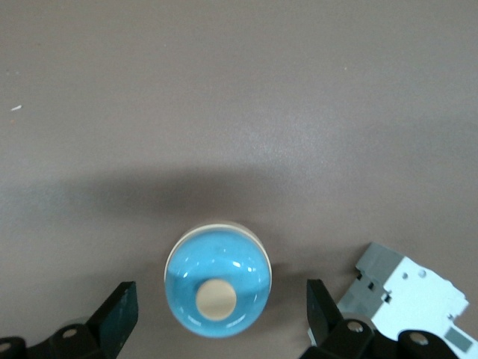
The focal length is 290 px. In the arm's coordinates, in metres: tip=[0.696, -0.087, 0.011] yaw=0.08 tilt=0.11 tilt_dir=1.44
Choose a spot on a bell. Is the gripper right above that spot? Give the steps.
Bell: at (217, 290)
Where the gripper would land: (221, 286)
Offset right in the image ≈ -0.002 m
Offset up in the image ≈ 0.005 m
Image right, in the arm's axes = (cos(yaw), sin(yaw)) = (cos(0.08), sin(0.08)) = (0.997, 0.080)
Image up, in the arm's axes = (-sin(yaw), cos(yaw)) = (-0.080, 0.997)
Move = offset right · image right + offset up · image up = -0.002 · (0.997, 0.080) + 0.005 · (-0.080, 0.997) = (-0.002, 0.005) m
Goal = tip + move = (0.696, -0.087) + (-0.002, 0.005) = (0.694, -0.082) m
Distance to move = √((-0.002)² + 0.005²) = 0.005 m
Lined up (within 0.02 m)? 0.005 < 0.02, so yes
